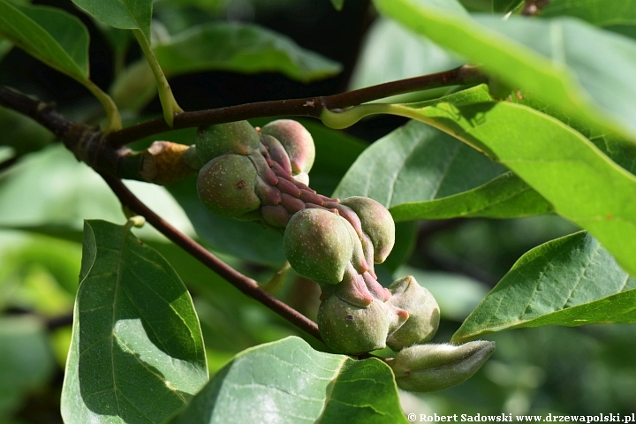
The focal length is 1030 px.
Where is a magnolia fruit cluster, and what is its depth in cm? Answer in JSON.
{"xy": [329, 246], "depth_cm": 17.4}
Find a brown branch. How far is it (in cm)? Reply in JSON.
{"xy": [297, 105], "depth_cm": 17.7}
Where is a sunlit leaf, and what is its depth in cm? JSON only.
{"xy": [436, 178], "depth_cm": 24.5}
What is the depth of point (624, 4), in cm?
18.0
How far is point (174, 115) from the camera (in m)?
0.192
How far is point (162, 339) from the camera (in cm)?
19.5
